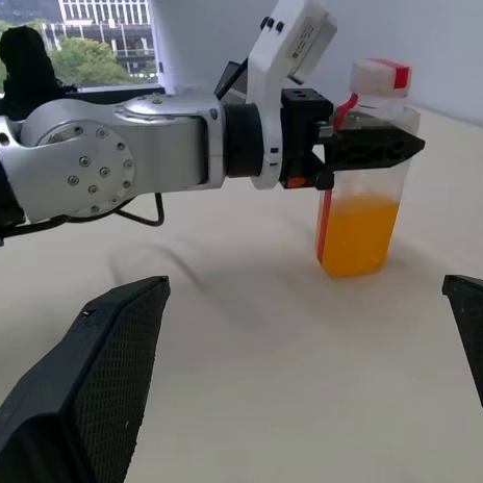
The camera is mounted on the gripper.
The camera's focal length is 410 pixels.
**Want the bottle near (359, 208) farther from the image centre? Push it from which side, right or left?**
Left.

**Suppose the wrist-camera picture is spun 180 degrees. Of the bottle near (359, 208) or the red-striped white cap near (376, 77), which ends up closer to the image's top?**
The bottle.

